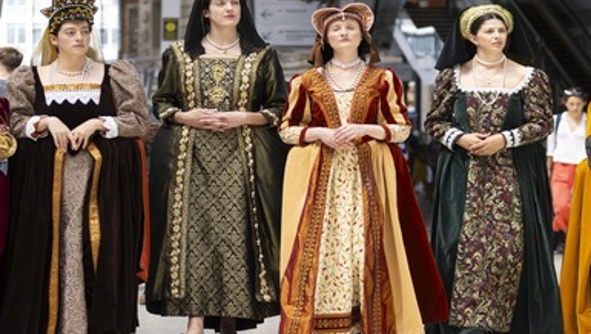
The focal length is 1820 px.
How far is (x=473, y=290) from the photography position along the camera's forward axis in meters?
8.42

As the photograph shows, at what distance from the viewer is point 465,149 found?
850 cm

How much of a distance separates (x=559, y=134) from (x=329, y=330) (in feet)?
23.3

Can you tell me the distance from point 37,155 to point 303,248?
4.12 feet

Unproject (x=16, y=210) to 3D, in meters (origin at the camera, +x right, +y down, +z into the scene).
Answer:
(-1.24, 0.19, 8.10)

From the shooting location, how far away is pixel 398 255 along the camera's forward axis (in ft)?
27.1

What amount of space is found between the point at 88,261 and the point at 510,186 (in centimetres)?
200

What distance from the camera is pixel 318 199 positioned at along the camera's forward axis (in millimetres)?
8247

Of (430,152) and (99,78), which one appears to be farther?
(430,152)

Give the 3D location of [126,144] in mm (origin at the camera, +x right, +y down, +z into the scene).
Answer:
(-763, -101, 8245)

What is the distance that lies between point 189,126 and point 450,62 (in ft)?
4.28

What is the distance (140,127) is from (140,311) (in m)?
2.82

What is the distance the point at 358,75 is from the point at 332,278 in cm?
96

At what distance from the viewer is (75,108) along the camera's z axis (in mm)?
8230

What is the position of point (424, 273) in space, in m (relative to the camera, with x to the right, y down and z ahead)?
(0.59, 0.49, 8.40)

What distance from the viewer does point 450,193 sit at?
8589mm

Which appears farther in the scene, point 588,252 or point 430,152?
point 430,152

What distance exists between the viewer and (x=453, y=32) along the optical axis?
8729 millimetres

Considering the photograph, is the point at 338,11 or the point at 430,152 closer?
the point at 338,11

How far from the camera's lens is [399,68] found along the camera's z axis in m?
32.7

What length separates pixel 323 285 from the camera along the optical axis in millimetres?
8168
